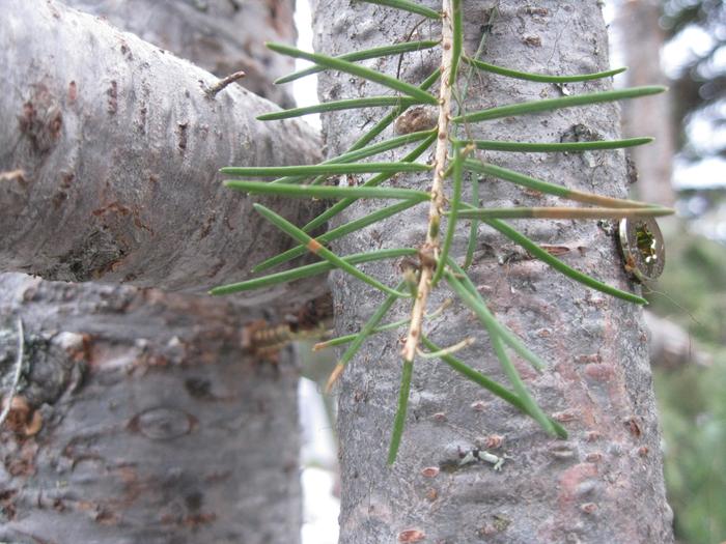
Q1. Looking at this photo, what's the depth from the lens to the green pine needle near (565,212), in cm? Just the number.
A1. 16.0

